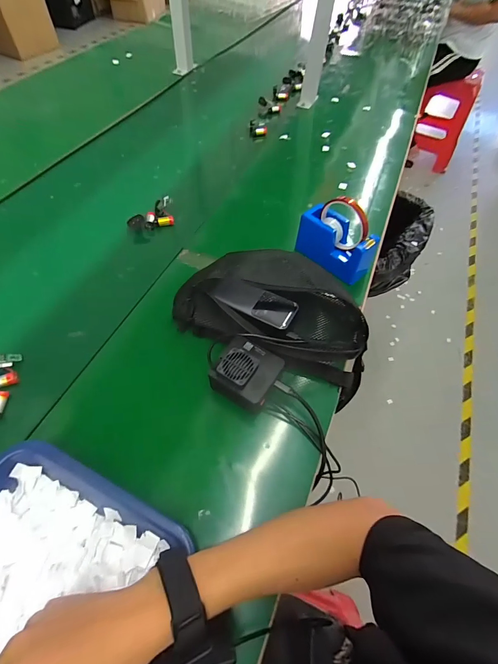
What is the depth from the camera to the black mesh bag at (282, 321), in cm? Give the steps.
Edges: (179, 289), (359, 386)
Physical size across the line of sight ≈ 30.6 cm
Size in the image = √((359 − 179)² + (386 − 289)²) = 204 px
Focal length ≈ 310 px
Distance from the camera = focal length × physical size ÷ size in the image = 310 × 30.6 ÷ 204 = 46.5 cm
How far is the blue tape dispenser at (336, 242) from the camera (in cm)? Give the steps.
Edges: (302, 213), (373, 260)
Physical size across the line of sight ≈ 14.2 cm
Size in the image = √((373 − 302)² + (260 − 213)²) = 85 px
Distance from the camera = focal length × physical size ÷ size in the image = 310 × 14.2 ÷ 85 = 51.8 cm
